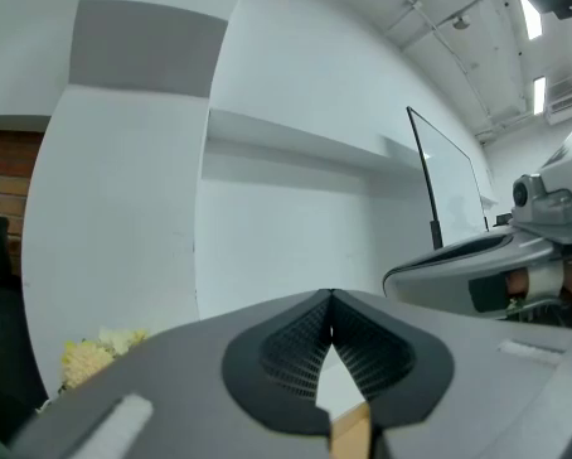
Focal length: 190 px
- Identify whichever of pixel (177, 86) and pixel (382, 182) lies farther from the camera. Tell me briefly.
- Pixel (382, 182) sits farther back.
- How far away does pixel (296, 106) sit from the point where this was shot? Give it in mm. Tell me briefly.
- Maybe 553 millimeters.
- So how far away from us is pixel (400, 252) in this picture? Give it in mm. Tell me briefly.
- Depth: 929 millimeters.
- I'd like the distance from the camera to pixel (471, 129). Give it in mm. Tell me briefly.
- Roughly 2121 millimeters.
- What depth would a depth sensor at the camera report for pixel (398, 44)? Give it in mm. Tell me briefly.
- About 1125 millimeters from the camera.
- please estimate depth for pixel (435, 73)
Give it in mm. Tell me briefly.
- Around 1319 millimeters.
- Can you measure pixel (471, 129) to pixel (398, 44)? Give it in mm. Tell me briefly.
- ~2550 millimeters
